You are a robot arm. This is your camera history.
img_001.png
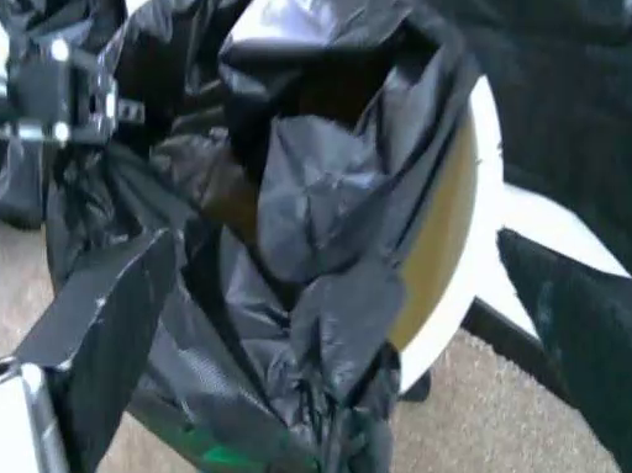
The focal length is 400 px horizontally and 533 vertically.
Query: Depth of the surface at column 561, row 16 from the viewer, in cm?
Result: Roughly 35.9 centimetres.
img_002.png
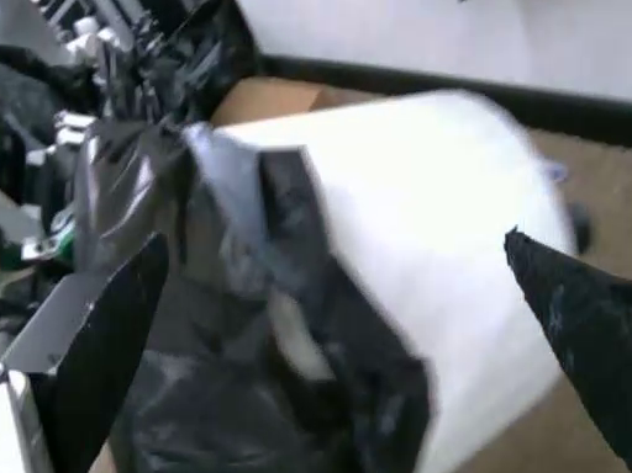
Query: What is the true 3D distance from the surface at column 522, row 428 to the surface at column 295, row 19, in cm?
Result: roughly 67.4 centimetres
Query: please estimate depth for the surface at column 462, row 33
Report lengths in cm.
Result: Approximately 58.6 centimetres.
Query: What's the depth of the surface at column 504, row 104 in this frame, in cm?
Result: 60.7 centimetres.
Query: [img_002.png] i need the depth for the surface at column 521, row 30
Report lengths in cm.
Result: Somewhere near 52.1 centimetres.
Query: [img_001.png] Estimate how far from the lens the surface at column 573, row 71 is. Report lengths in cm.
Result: About 37.8 centimetres.
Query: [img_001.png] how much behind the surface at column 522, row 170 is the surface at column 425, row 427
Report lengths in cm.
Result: Just about 8.2 centimetres.
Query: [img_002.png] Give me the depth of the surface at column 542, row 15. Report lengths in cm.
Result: Roughly 49.2 centimetres from the viewpoint.
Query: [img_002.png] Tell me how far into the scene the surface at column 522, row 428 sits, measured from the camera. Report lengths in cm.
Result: It's 43.1 centimetres away.
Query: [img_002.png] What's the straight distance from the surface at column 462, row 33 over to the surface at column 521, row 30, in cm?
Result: roughly 8.5 centimetres
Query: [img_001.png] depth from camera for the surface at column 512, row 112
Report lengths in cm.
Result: Roughly 42.6 centimetres.
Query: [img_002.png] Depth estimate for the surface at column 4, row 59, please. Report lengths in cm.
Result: 80.5 centimetres or so.
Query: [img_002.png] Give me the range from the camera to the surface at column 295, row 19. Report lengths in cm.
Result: Around 82.2 centimetres.
